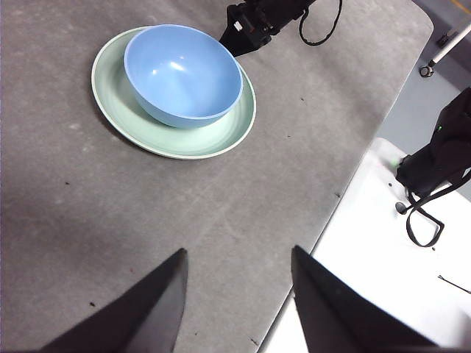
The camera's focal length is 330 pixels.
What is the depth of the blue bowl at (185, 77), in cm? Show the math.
Actual size ≈ 13.5 cm
Edges: (164, 24), (204, 125)
Apparent size = sqrt((204 - 164)^2 + (125 - 24)^2) = 109 px
Depth = focal length * actual size / apparent size = 330 * 13.5 / 109 = 40.9 cm
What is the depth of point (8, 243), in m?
0.294
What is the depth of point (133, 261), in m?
0.326
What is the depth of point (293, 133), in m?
0.478
